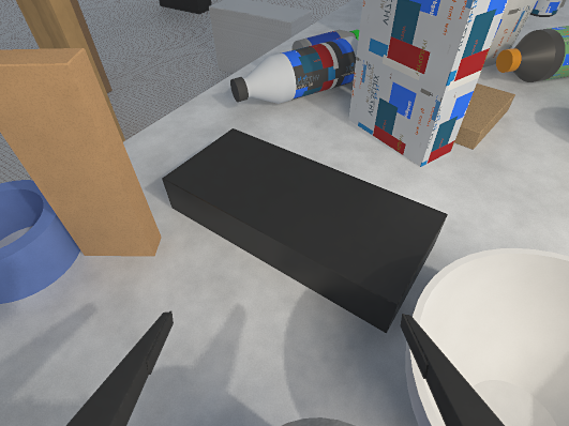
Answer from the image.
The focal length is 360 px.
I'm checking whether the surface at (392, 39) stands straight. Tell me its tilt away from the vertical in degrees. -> 0 degrees
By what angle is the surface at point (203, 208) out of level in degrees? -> 90 degrees
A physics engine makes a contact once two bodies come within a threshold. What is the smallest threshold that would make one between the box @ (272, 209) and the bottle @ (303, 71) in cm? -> 9.1 centimetres
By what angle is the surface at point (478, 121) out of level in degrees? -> 0 degrees
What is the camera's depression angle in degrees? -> 46 degrees
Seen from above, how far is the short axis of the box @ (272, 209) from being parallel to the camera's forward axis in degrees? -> 35 degrees
